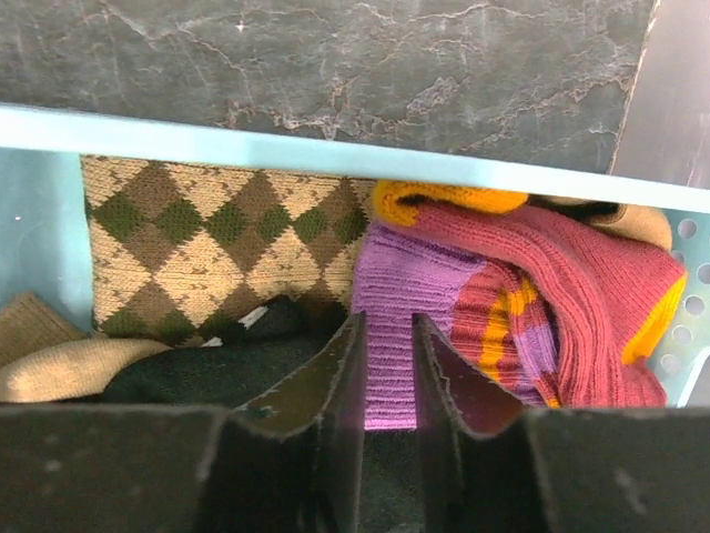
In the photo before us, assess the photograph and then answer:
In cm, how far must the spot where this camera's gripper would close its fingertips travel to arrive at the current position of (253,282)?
4.8

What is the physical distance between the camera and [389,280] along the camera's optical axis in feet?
0.524

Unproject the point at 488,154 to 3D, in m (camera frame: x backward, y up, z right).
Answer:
(-0.183, 0.043, 0.052)

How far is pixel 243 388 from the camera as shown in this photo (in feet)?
0.514

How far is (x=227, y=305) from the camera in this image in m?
0.162

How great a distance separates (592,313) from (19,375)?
0.563 feet

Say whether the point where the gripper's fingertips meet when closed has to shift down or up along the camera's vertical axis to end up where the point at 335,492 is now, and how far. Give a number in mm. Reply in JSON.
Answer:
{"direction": "down", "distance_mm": 21}

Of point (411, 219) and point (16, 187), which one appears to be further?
point (16, 187)

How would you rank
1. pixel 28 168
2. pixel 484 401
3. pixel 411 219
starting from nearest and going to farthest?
pixel 484 401 → pixel 411 219 → pixel 28 168

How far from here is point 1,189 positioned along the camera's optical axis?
14.5 centimetres

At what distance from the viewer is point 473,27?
164mm

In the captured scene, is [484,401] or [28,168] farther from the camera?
[28,168]

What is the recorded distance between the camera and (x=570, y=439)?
0.032 meters

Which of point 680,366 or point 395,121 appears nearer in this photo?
point 395,121

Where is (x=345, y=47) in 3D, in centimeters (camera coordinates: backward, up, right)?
(-15.7, 7.1, -0.3)

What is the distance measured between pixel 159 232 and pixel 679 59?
235 millimetres

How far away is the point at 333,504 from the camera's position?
3.14 inches

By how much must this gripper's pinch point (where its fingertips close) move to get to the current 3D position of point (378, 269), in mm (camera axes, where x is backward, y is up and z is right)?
(-9, 16, -3)

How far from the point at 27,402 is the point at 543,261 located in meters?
0.155

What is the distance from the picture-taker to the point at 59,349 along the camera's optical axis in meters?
0.149

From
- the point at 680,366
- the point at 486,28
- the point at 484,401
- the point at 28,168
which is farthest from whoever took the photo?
the point at 680,366

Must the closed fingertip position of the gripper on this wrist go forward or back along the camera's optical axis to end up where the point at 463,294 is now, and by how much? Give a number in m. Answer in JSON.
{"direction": "forward", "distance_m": 0.021}

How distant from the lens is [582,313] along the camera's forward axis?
140 millimetres

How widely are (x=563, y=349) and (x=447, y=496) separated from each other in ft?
0.345

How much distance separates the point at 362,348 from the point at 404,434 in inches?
2.12

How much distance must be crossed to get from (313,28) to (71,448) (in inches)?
5.80

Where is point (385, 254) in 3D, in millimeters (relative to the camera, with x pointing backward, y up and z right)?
(-154, 4, 10)
